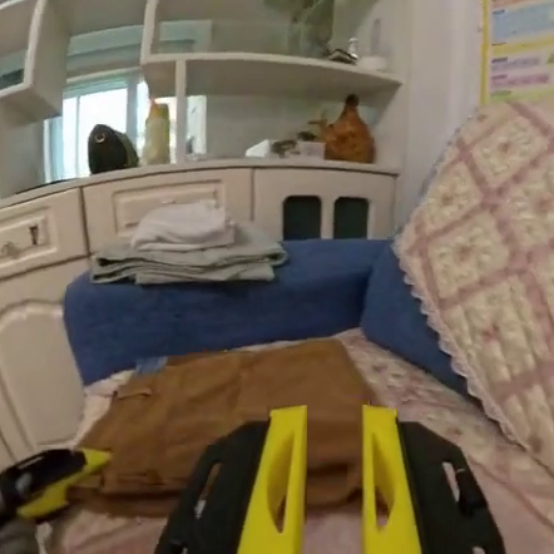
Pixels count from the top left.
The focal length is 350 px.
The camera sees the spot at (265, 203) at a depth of 122.2cm.
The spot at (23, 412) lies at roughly 110.2cm from the camera.
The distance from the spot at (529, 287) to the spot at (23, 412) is 153.8cm.
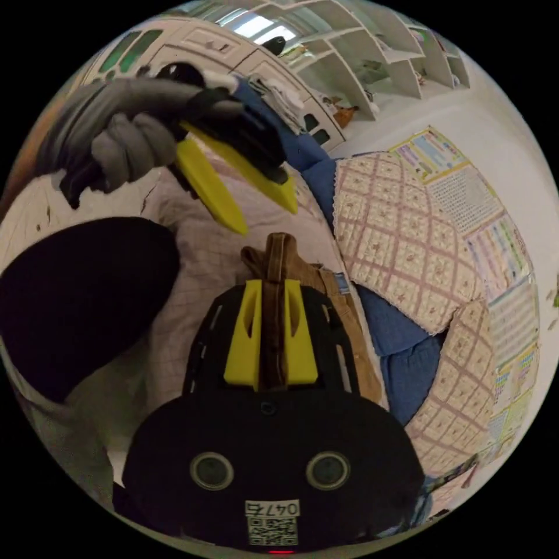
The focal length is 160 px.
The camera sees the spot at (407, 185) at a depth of 61.3cm.
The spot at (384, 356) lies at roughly 63.3cm from the camera.
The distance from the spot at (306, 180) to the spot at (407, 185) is 58.9cm.
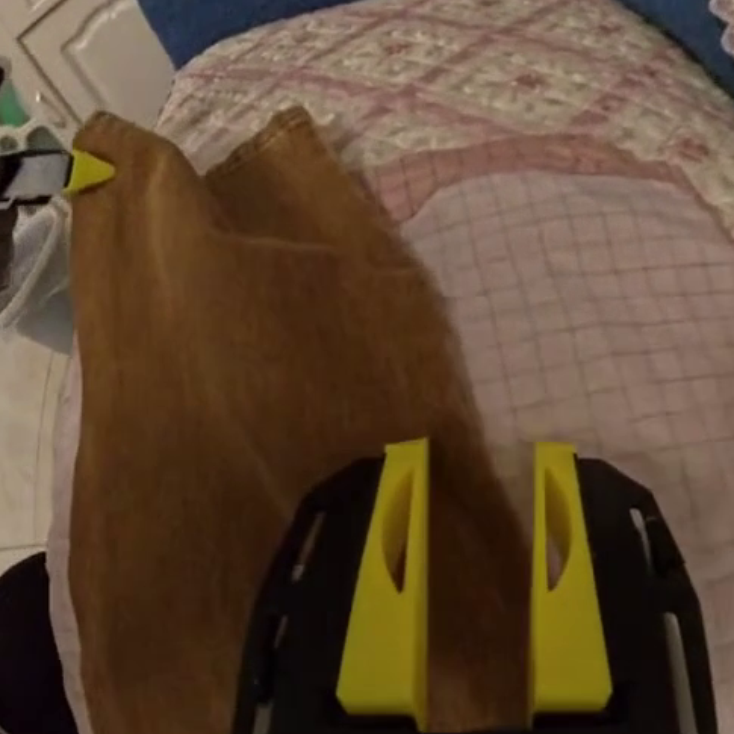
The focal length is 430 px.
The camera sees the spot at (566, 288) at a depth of 23.2cm.
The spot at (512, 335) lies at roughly 22.9cm from the camera.
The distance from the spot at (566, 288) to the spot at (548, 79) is 26.5cm.
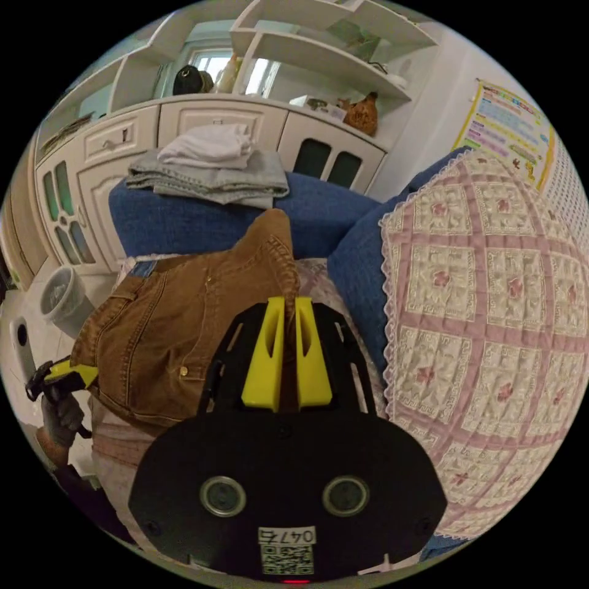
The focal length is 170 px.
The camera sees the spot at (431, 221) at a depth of 28.9cm.
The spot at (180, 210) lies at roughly 33.8cm from the camera.
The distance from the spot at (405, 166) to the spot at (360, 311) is 78.5cm.
